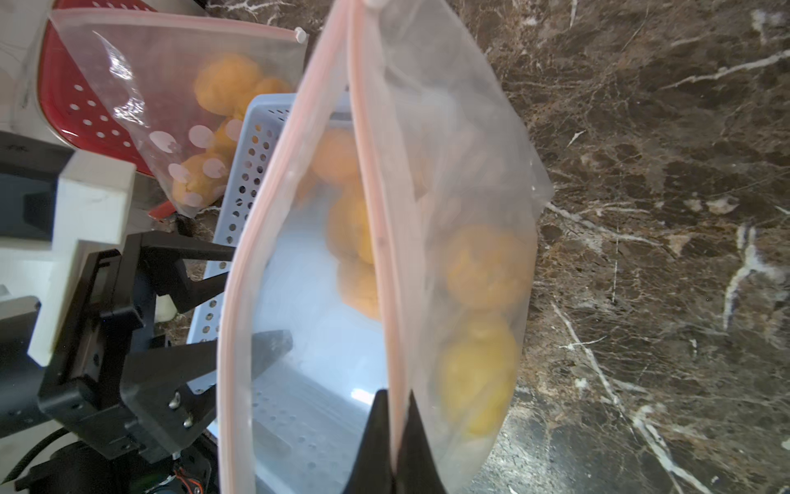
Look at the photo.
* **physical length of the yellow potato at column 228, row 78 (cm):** 8.2
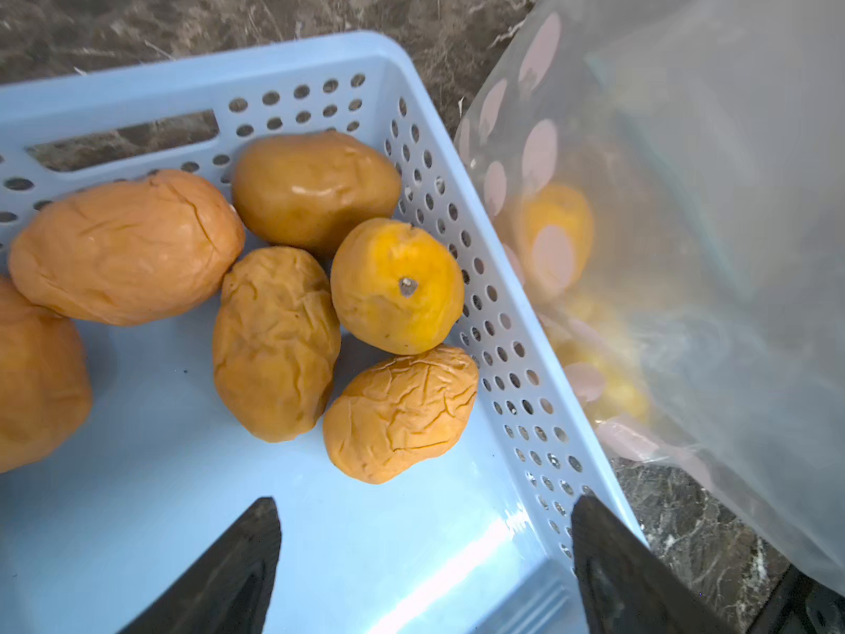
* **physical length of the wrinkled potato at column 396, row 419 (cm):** 8.5
